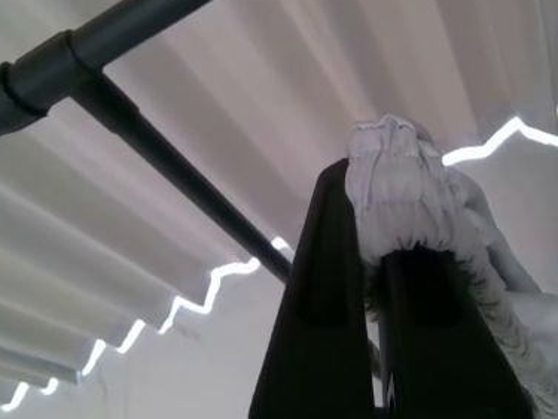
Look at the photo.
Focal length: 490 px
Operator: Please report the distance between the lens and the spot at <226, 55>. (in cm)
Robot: approximately 106.5 cm
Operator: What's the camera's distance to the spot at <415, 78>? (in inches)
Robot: approximately 47.1 in
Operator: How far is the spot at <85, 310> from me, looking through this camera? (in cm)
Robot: approximately 153.1 cm
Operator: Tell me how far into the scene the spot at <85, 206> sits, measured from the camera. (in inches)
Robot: approximately 50.5 in
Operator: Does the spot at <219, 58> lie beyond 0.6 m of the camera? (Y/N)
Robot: Y
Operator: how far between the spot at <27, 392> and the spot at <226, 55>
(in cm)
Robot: approximately 145.6 cm
